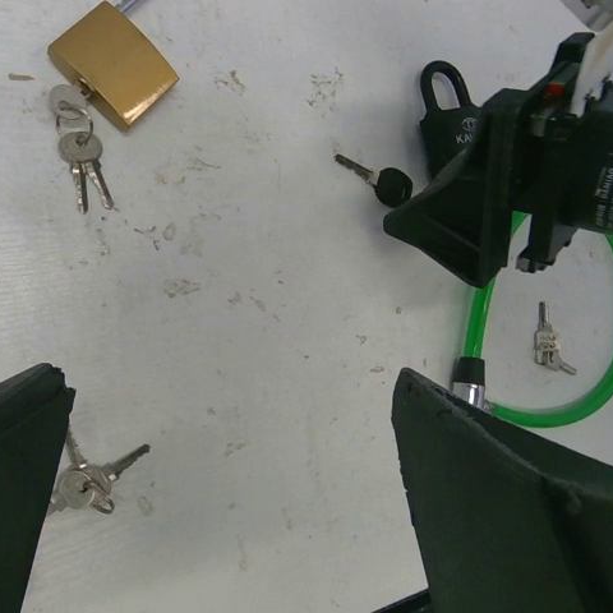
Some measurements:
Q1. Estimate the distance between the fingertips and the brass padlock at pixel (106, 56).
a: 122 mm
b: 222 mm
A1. b

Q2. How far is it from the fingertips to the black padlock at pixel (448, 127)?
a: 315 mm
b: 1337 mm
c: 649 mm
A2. a

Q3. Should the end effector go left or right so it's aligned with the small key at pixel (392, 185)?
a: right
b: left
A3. a

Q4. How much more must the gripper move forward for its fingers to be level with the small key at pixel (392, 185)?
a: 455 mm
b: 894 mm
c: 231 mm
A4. c

